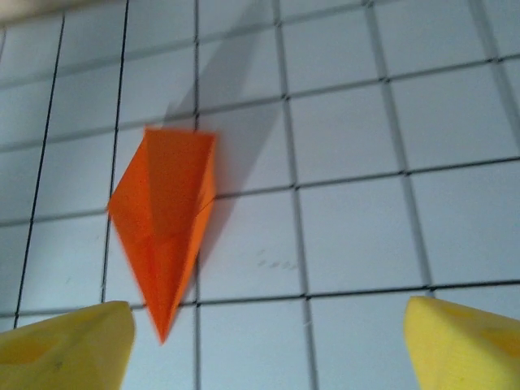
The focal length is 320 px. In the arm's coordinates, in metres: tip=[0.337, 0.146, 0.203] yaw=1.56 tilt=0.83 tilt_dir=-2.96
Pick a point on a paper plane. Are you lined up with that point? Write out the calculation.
Paper plane: pixel (162, 236)
Spot straight below the gripper: (313, 313)
Error right in the image ≈ -0.127 m
Error up in the image ≈ 0.067 m
Image right, in the arm's axes = (cos(yaw), sin(yaw)) = (cos(1.56), sin(1.56)) = (0.011, 1.000)
Image up, in the arm's axes = (-sin(yaw), cos(yaw)) = (-1.000, 0.011)
Move = error right × image right + error up × image up = -0.127 × (0.011, 1.000) + 0.067 × (-1.000, 0.011) = (-0.068, -0.126) m
New position = tip + move = (0.337, 0.146) + (-0.068, -0.126) = (0.269, 0.020) m
Length of the move = √((-0.068)² + (-0.126)²) = 0.143 m
Lined up (within 0.02 m)? 0.143 ≥ 0.02, so no
